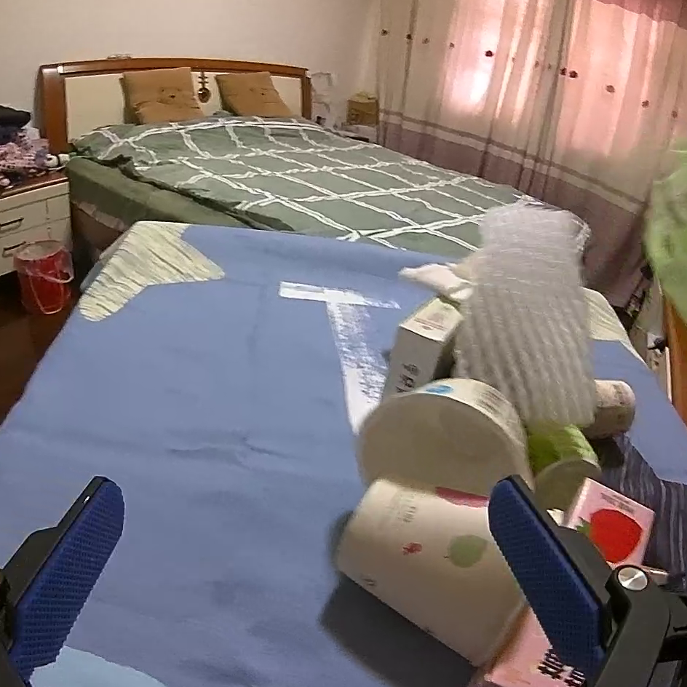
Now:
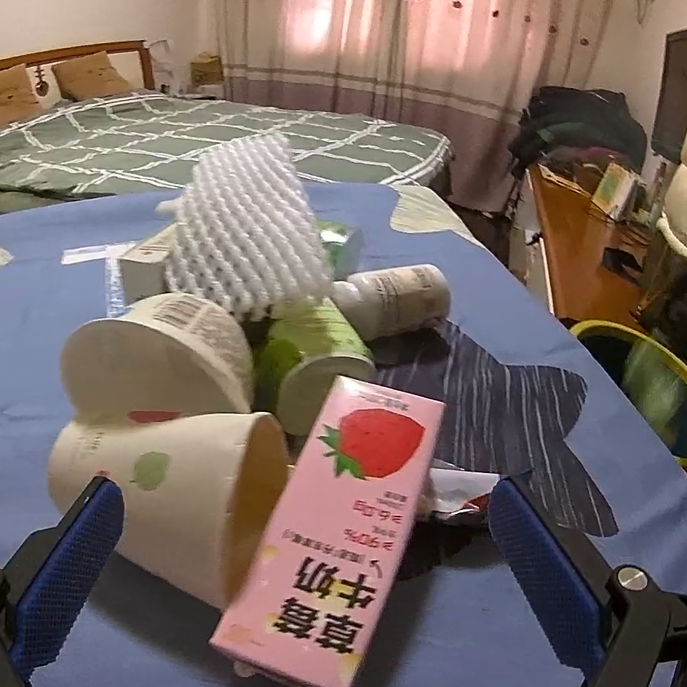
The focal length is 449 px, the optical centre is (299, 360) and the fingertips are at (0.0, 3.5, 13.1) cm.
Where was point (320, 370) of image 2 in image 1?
[570, 469]
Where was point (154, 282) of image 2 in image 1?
[432, 358]
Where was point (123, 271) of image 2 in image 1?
[396, 335]
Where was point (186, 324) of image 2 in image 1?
[500, 415]
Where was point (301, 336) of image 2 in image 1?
[557, 437]
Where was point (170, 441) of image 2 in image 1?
[482, 525]
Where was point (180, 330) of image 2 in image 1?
[500, 421]
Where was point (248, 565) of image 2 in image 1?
[520, 624]
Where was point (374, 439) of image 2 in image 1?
[612, 534]
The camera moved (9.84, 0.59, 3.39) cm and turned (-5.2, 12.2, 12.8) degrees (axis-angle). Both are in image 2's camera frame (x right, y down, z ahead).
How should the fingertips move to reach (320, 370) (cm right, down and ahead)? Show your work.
In image 1: (570, 469)
Lens distortion: too large to triangulate
Estimated depth ≈ 20.7 cm
Right of the camera = (x - centre x) × depth / focal length = (320 - 299) × 20.7 / 449 = 1.0 cm
Down from the camera = (y - centre y) × depth / focal length = (370 - 360) × 20.7 / 449 = 0.5 cm
From the fingertips = (right, down, depth) - fingertips = (1.0, 0.5, 20.7) - (0.0, 3.5, 13.1) = (1.0, -3.0, 7.6) cm
Would closing now pinch that exact spot? no
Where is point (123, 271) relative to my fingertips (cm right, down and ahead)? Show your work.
In image 1: (396, 335)
Lens distortion: too large to triangulate
Estimated depth ≈ 24.4 cm
Right of the camera ≈ -10.2 cm
Down from the camera ≈ -5.2 cm
From the fingertips = (right, down, depth) - fingertips = (-10.2, -5.2, 24.4) - (0.0, 3.5, 13.1) = (-10.2, -8.7, 11.3) cm
Would closing now pinch that exact spot? no
